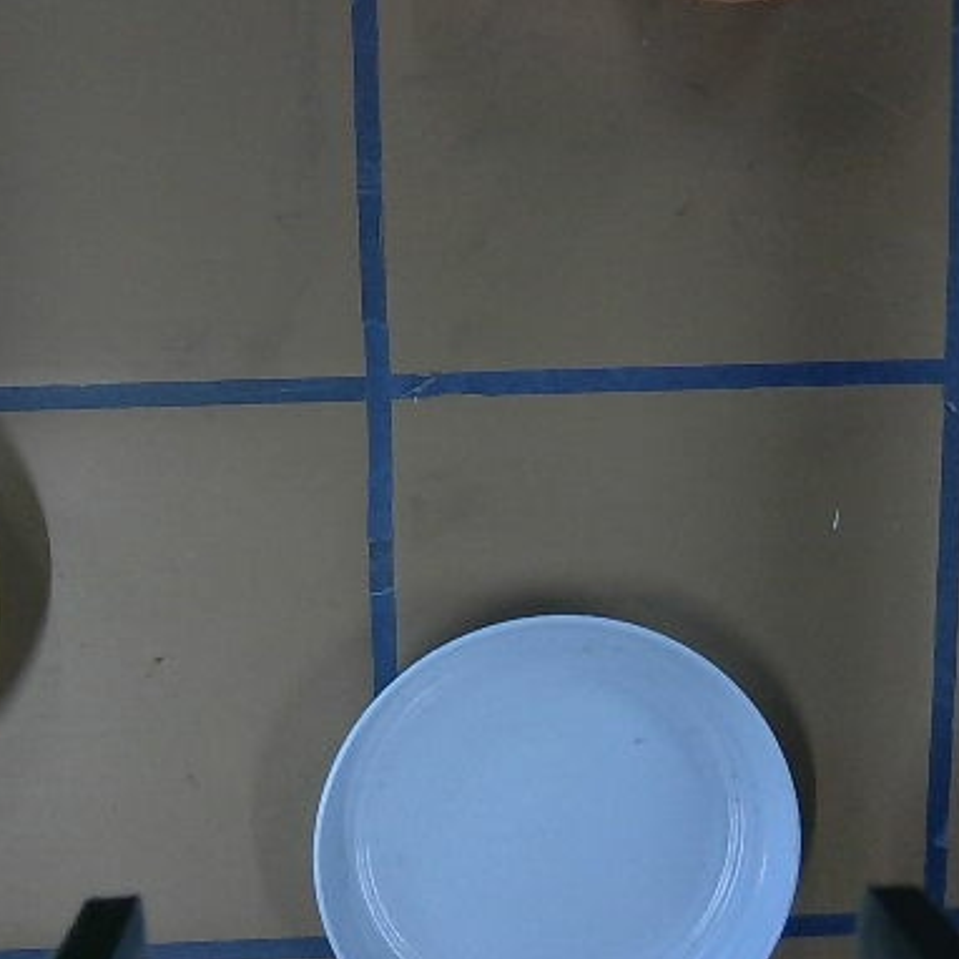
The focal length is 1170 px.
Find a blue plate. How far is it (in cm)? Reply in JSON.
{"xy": [556, 842], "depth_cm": 50.1}
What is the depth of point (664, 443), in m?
0.48
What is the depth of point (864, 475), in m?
0.49
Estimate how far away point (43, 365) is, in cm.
47.1
